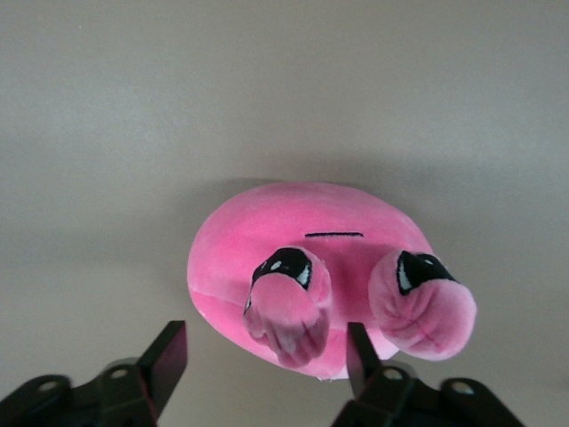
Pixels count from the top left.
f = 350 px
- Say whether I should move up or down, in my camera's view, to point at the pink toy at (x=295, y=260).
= up
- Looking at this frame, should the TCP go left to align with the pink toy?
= No
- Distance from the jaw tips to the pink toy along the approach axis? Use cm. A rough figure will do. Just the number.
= 1
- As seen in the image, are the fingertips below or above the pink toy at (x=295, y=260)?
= Below
